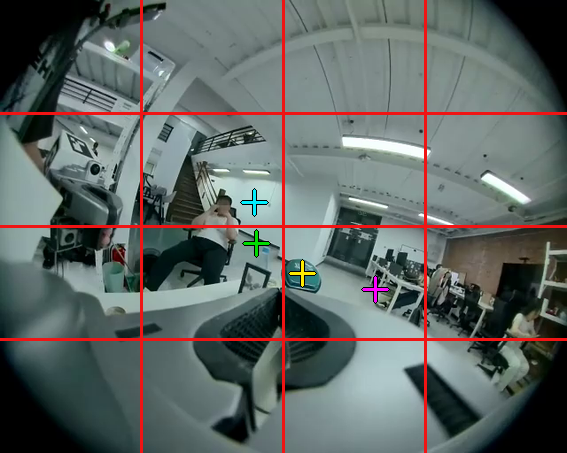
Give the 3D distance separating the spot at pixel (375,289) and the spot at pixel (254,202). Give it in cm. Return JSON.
{"estimate_cm": 497}
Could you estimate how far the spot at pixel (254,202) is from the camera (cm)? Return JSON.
{"estimate_cm": 480}
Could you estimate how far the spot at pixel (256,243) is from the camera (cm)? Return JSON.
{"estimate_cm": 449}
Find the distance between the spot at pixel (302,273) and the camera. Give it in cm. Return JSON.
{"estimate_cm": 27}
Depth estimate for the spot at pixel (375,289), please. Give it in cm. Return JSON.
{"estimate_cm": 331}
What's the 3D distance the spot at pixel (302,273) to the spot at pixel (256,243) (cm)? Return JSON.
{"estimate_cm": 437}
